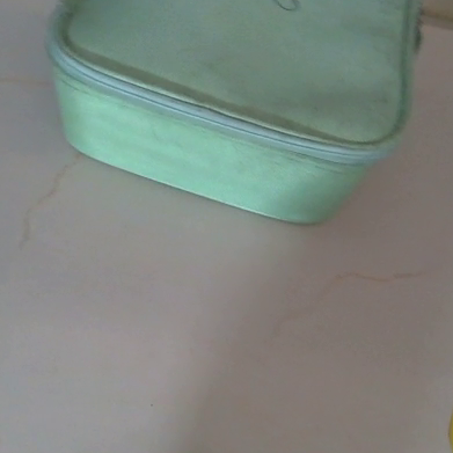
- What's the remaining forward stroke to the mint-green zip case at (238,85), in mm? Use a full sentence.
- Only counting the approach direction, the mint-green zip case at (238,85) is forward of the fingertip plane by 213 millimeters.
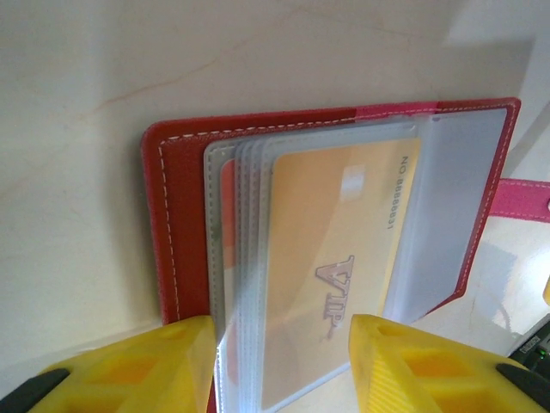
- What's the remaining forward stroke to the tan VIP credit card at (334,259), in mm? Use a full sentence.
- Only counting the approach direction, the tan VIP credit card at (334,259) is forward of the fingertip plane by 22 millimeters.
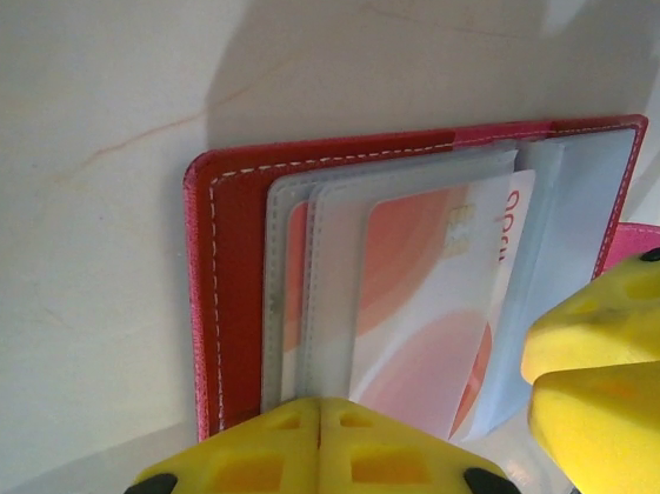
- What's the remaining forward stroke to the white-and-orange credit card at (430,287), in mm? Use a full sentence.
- Only counting the approach direction, the white-and-orange credit card at (430,287) is forward of the fingertip plane by 21 millimeters.
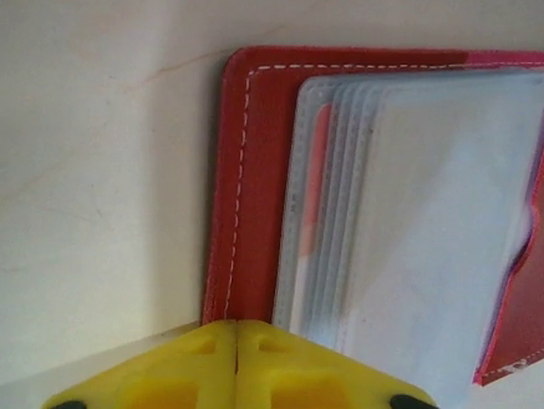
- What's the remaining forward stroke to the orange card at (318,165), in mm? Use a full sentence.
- Only counting the approach direction, the orange card at (318,165) is forward of the fingertip plane by 6 millimeters.
